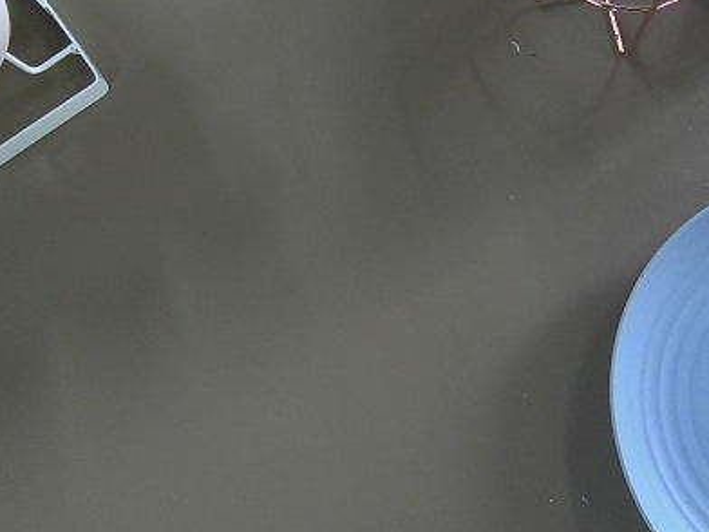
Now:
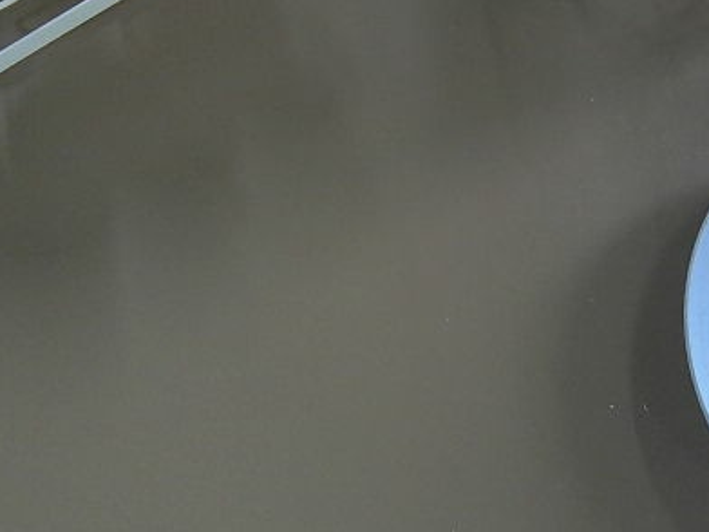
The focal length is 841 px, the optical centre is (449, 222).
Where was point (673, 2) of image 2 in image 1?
[582, 97]
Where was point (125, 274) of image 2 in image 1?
[62, 405]
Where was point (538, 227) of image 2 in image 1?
[466, 326]
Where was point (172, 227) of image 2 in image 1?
[107, 354]
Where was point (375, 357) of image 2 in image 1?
[314, 469]
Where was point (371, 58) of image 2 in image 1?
[295, 173]
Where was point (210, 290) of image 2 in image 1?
[147, 415]
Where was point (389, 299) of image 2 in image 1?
[325, 410]
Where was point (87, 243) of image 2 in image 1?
[23, 377]
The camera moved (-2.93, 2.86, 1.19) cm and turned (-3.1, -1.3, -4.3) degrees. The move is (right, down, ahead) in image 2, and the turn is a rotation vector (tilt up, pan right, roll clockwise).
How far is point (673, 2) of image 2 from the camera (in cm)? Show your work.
Same point in image 1: (582, 97)
Lens distortion: small
With the camera's turn undone = (582, 97) rotated by (3.1, 1.3, 4.3) degrees = (614, 61)
Parallax in x = 614 − 673 = -59 px
Pixels from centre = 614 − 449 = 165 px
Depth = (focal length × move right − pixels from centre × move ahead) ÷ parallax = (841 × (-2.93) − 165 × 1.19) ÷ (-59) = (-2464.13 − 196.35) ÷ (-59) = -2660.48 ÷ (-59) = 45.1 cm
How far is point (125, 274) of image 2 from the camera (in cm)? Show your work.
Same point in image 1: (62, 405)
Lens distortion: small
With the camera's turn undone = (62, 405) rotated by (3.1, 1.3, 4.3) degrees = (78, 328)
Parallax in y = 328 − 274 = 54 px
Pixels from centre = 328 − 222 = 106 px
Depth = (focal length × move down − pixels from centre × move ahead) ÷ parallax = (841 × 2.86 − 106 × 1.19) ÷ 54 = (2405.26 − 126.14) ÷ 54 = 2279.12 ÷ 54 = 42.2 cm
